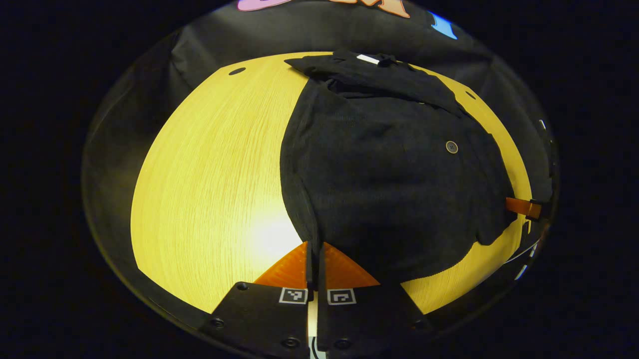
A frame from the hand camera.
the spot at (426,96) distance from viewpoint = 18.2 centimeters.
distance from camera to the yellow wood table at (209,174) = 15.6 centimeters.
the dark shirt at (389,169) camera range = 13.9 centimeters.
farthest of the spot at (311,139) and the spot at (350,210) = The spot at (311,139).
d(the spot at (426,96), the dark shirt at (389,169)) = 19.3 centimeters.
